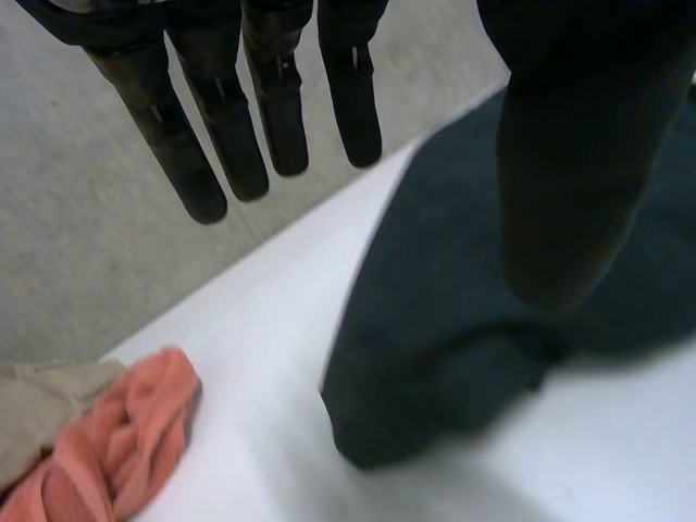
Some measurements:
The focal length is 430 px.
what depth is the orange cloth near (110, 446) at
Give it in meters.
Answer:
0.319
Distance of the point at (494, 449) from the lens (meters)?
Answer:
0.214
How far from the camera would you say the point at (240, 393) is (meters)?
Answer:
0.361
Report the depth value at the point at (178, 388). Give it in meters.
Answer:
0.353
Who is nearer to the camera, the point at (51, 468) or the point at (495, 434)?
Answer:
point at (495, 434)
